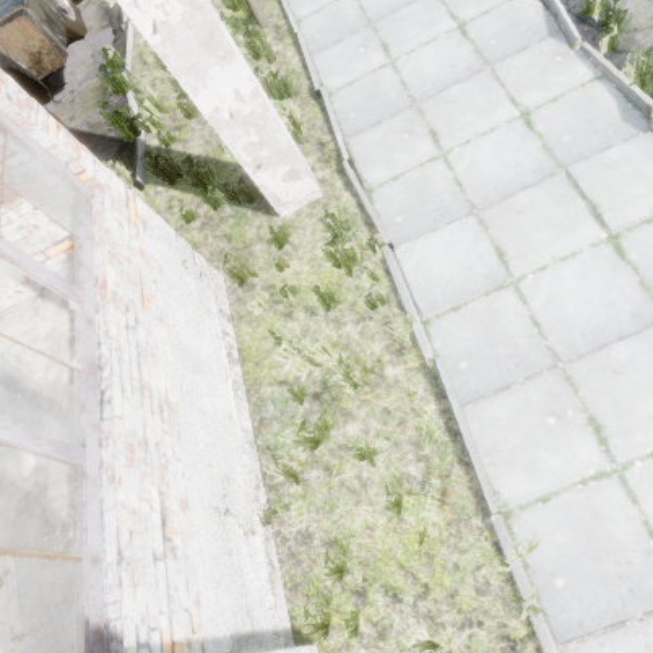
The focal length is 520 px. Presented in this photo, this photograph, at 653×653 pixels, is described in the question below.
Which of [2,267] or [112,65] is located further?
[112,65]

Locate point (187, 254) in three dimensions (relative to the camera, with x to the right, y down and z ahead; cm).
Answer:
(-145, -76, 595)

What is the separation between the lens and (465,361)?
4.78 meters

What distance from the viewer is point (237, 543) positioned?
422 centimetres

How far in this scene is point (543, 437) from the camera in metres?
4.16

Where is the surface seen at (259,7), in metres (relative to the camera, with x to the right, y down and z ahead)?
(-0.99, -5.02, 8.79)

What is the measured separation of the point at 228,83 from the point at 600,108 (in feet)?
12.8

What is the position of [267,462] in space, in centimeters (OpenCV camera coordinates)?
(-55, 135, 517)

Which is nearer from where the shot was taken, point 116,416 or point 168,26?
point 116,416

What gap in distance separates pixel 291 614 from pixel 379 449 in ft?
5.21

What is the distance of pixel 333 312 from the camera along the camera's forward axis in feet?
18.7

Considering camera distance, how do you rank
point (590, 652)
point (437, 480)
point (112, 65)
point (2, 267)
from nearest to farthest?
1. point (590, 652)
2. point (437, 480)
3. point (2, 267)
4. point (112, 65)

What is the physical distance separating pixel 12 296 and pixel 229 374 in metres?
2.32

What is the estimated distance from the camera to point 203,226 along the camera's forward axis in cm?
721

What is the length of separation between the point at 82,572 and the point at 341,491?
2.25 m

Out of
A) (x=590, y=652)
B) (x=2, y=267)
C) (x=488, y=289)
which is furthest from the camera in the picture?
(x=2, y=267)

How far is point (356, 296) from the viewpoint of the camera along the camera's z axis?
566 cm

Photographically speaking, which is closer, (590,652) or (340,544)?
(590,652)

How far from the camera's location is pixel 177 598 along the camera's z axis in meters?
3.34

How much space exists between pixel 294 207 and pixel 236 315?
1.55m

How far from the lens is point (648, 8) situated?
5.85 m

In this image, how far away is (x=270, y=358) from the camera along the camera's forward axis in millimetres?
5752

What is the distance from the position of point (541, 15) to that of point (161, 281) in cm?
568
